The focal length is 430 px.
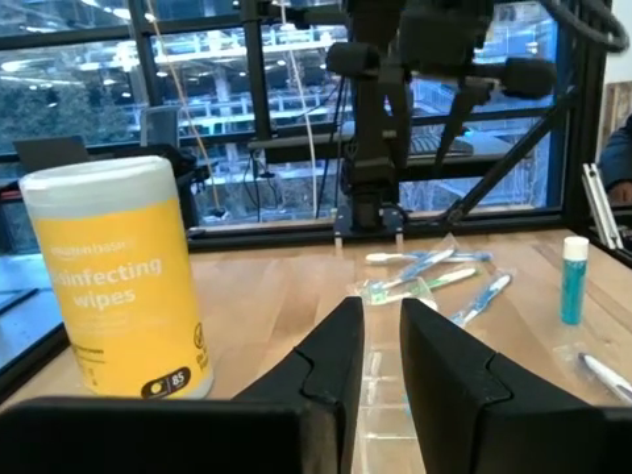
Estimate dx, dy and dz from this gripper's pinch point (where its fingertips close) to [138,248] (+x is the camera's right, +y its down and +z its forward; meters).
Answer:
(-0.148, -0.012, 0.216)

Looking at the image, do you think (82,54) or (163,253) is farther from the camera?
(82,54)

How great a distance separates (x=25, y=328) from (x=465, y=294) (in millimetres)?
2897

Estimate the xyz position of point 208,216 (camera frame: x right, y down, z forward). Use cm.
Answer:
(-79.3, -15.1, 322.9)

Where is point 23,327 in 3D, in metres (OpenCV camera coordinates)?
(-1.773, 0.548, 2.661)

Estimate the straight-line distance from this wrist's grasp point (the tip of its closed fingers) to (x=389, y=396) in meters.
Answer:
0.289

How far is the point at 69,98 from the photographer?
3484mm

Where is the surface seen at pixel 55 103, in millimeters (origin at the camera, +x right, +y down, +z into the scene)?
(-2066, -1064, 3499)

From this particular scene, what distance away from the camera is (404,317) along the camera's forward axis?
0.097 m

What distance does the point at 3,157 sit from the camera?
11.938 feet

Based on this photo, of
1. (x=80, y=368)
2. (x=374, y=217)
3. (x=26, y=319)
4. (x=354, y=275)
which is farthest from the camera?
(x=26, y=319)

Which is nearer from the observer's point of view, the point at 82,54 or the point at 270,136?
the point at 270,136

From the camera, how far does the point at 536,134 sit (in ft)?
2.225

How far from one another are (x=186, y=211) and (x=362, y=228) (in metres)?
1.833

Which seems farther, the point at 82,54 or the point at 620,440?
the point at 82,54

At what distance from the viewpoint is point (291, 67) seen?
10.190 feet

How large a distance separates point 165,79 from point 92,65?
56.2cm

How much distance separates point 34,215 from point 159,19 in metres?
3.522

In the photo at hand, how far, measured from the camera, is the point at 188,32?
3285 mm

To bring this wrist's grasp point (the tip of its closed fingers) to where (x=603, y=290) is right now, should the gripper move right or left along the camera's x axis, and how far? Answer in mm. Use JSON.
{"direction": "right", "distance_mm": 339}

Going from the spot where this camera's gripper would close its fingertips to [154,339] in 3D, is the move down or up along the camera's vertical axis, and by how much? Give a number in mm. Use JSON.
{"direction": "down", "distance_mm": 61}

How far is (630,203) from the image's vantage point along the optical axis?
2.407ft

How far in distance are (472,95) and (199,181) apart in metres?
2.263

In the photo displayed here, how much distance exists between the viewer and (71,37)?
3.362 m

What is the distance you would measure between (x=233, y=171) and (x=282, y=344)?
3066mm

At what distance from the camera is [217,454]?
0.037m

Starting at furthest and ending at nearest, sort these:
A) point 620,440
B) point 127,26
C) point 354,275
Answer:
point 127,26 > point 354,275 > point 620,440
